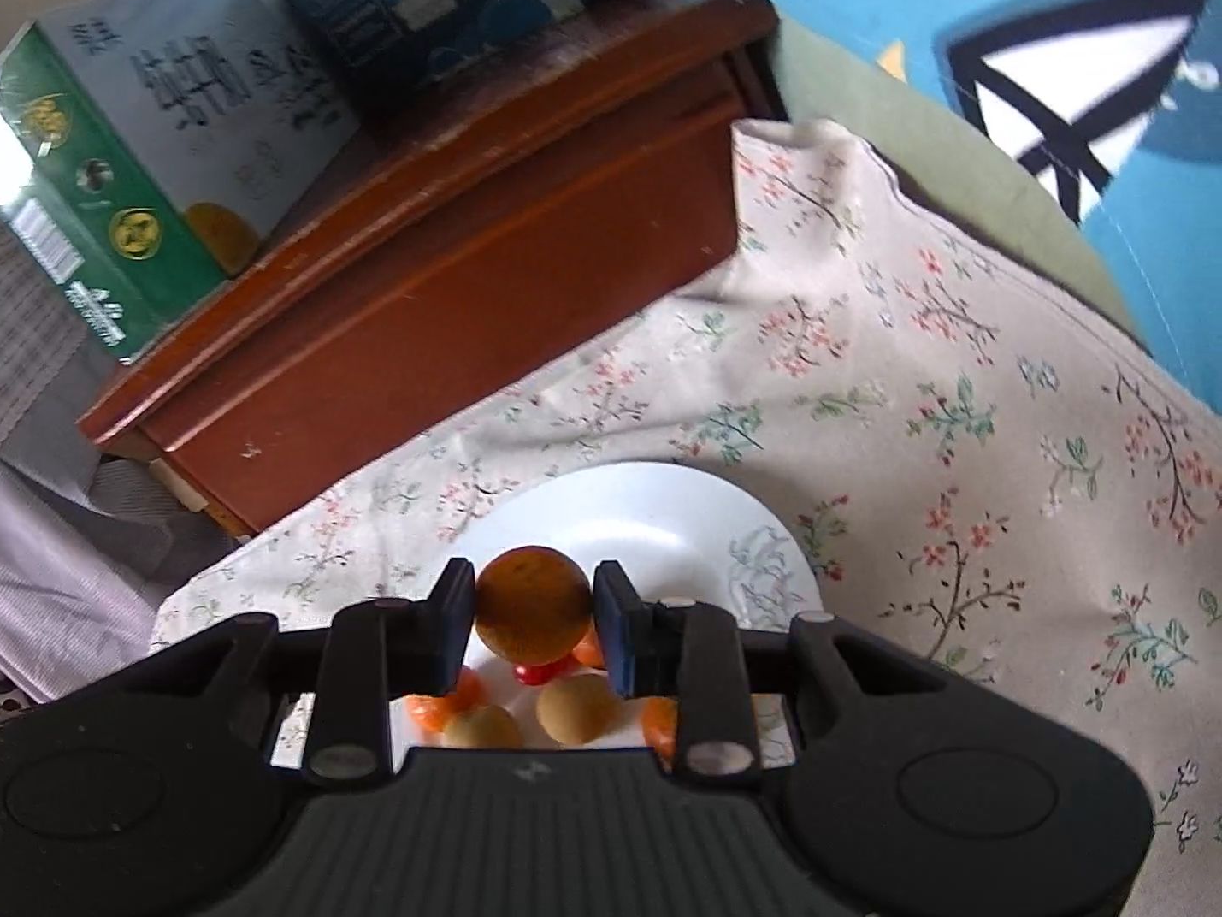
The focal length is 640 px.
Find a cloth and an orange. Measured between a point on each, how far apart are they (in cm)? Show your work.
Cloth: at (997, 488), depth ≈ 19.8 cm
Orange: at (531, 592), depth ≈ 13.6 cm
Offset across the image ≈ 18.1 cm
Depth offset = 19.8 - 13.6 = 6.2 cm
Distance = √(offset across the image² + depth offset²) = √(18.1² + 6.2²) = 19.1 cm
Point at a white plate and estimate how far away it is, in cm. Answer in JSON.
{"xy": [683, 530], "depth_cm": 26.2}
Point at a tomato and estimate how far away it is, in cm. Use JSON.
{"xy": [432, 712], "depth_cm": 24.2}
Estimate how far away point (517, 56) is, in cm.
36.7
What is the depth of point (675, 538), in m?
0.263
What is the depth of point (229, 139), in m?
0.342
